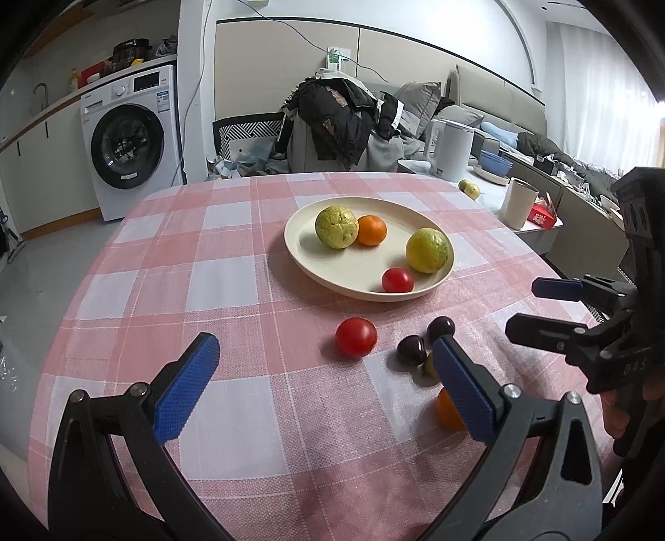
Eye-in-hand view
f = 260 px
Input: How far is the cream plate at x=304, y=249 from me, looking through this camera? Reply in plain English.
Output: I'd say 0.28 meters.
Input: Determine the distance from the point at x=259, y=226 to the cream plate at x=304, y=249. Reply in plain English.
Output: About 0.08 meters apart.
Input: If I drew a straight line from the tomato at x=397, y=279 to the point at x=151, y=97, how long would it be? Reply in plain English.
Output: The distance is about 1.26 meters.
Input: Is the tomato at x=397, y=279 located more distant from the camera compared to the pink checked tablecloth at x=232, y=265? Return a boolean.
Output: False
Input: What's the camera's distance to the small orange at x=371, y=230? Reply in plain English.
Output: The small orange at x=371, y=230 sits about 0.28 meters away.
Input: Estimate how far from the lens the point at x=151, y=97 is. Reply in plain English.
Output: Its depth is about 0.76 meters.
